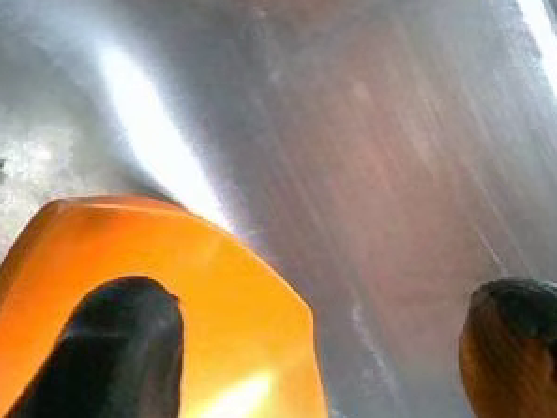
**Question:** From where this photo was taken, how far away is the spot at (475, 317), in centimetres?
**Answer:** In this image, the depth of the spot at (475, 317) is roughly 10cm.

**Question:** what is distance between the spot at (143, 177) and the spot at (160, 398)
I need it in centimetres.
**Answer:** The estimated distance from the spot at (160, 398) to the spot at (143, 177) is 23cm.

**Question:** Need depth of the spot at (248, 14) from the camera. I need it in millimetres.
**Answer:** The spot at (248, 14) sits 286mm from the camera.

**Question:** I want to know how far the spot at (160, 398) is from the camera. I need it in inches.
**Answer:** The camera sees the spot at (160, 398) at a depth of 3in.

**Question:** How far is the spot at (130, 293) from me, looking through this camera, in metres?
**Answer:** In camera coordinates, the spot at (130, 293) has a depth of 0.09m.

